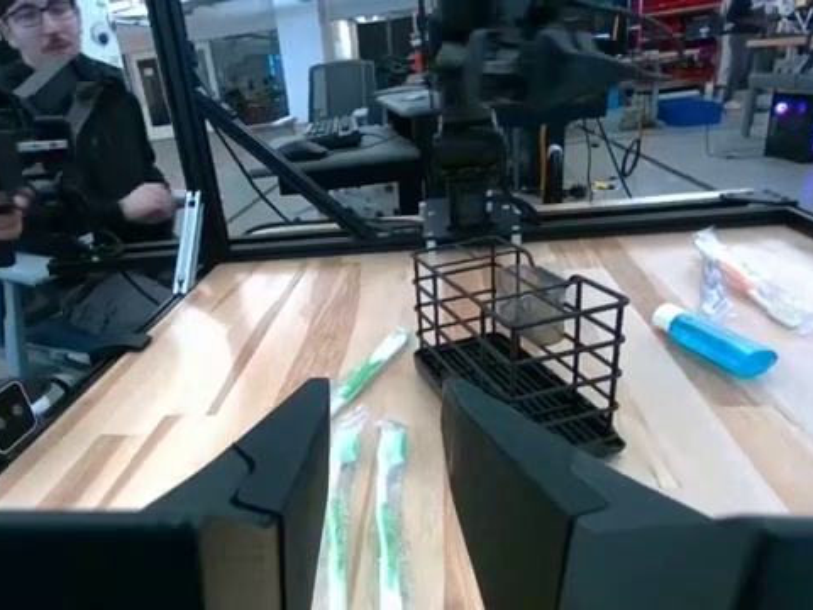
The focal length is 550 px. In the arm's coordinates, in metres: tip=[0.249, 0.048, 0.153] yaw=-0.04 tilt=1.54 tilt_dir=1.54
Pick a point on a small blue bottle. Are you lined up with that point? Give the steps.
Small blue bottle: pixel (730, 349)
Going straight down, the gripper lands: below the picture
Gap right in the picture ~ 0.257 m
Gap up in the picture ~ 0.260 m
Picture right, in the arm's axes = (cos(yaw), sin(yaw)) = (cos(-0.04), sin(-0.04)) = (0.999, -0.040)
Picture up, in the arm's axes = (-sin(yaw), cos(yaw)) = (0.040, 0.999)
Move = gap right * picture right + gap up * picture up = 0.257 * (0.999, -0.040) + 0.260 * (0.040, 0.999) = (0.267, 0.249) m
Goal = tip + move = (0.249, 0.048) + (0.267, 0.249) = (0.516, 0.297) m
Distance to move = sqrt(0.267**2 + 0.249**2) = 0.365 m
Lined up (within 0.02 m)? 0.365 >= 0.02, so no
